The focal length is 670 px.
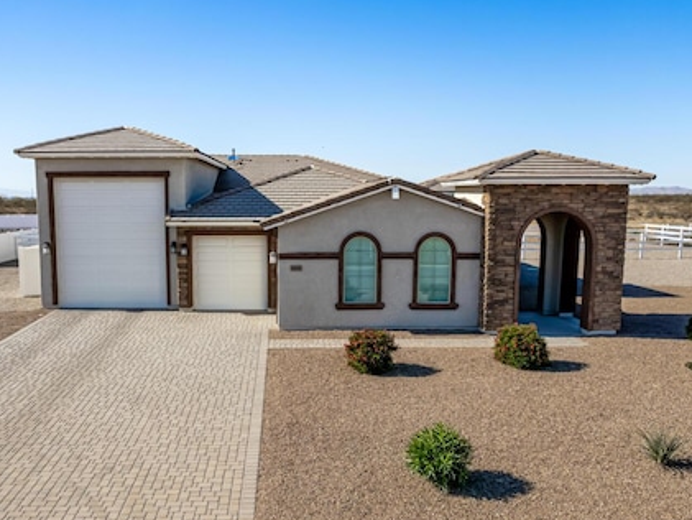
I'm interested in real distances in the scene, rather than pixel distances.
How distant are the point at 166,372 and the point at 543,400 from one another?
279 inches

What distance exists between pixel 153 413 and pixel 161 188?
34.4 feet

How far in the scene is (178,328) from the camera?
17.4 meters

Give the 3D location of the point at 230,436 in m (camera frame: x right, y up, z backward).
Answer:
(-1.71, -2.63, -9.72)

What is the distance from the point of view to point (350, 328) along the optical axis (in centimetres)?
1747

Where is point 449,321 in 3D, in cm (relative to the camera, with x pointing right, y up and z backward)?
(265, -161, -1766)

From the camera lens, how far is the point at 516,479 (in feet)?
27.8

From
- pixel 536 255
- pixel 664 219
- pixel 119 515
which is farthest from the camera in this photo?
pixel 664 219

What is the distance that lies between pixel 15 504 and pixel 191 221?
12546 millimetres

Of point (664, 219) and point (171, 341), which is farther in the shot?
point (664, 219)

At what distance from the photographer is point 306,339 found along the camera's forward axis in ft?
53.3

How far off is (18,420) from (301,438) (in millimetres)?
4650

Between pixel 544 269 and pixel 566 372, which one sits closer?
pixel 566 372

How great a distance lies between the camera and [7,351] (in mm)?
14524

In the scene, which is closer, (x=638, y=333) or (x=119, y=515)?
(x=119, y=515)

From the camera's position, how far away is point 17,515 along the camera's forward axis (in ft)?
23.3

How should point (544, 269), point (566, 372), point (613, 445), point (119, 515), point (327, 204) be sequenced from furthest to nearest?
point (544, 269) → point (327, 204) → point (566, 372) → point (613, 445) → point (119, 515)

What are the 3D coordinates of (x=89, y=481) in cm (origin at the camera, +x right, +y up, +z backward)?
(-324, -280, -808)

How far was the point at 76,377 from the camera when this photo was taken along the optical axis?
12688 mm

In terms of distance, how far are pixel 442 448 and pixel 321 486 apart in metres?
1.55

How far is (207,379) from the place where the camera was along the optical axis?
41.7ft

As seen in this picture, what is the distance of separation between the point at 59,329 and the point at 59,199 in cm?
461

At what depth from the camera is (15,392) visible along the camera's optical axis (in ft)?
38.2
